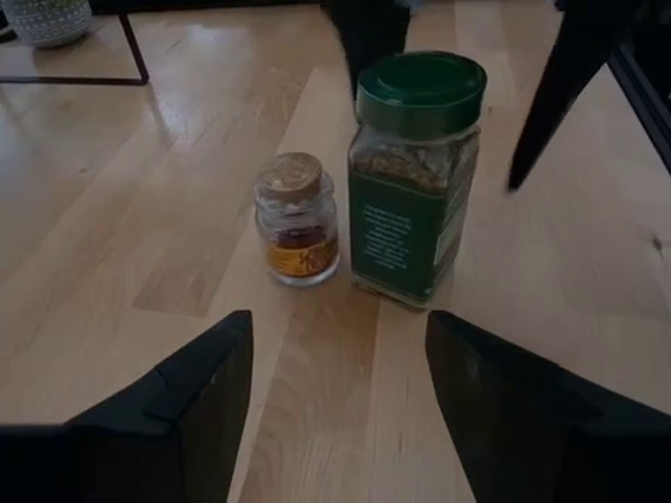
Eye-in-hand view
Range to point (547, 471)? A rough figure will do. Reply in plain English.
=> 7 cm, roughly.
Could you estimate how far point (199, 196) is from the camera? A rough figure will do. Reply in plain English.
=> Its depth is about 30 cm.
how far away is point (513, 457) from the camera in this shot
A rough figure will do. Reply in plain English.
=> The depth is 7 cm.
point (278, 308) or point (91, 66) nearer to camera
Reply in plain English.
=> Pretty sure it's point (278, 308).
